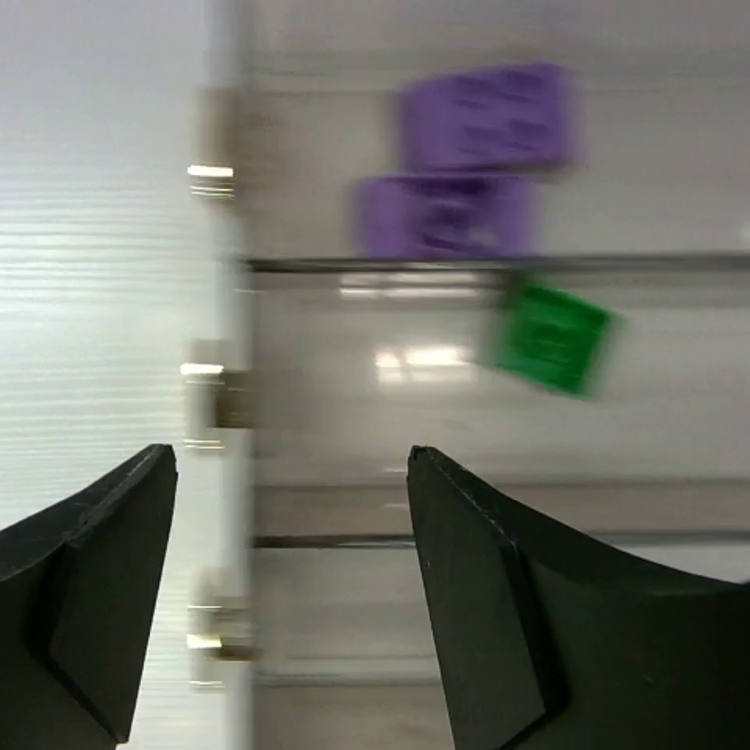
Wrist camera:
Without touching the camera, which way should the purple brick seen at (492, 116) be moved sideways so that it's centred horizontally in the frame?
Left
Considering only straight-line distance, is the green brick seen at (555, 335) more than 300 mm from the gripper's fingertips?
No
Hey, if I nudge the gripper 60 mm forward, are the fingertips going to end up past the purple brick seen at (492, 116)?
No
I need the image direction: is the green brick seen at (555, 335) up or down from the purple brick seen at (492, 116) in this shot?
Down
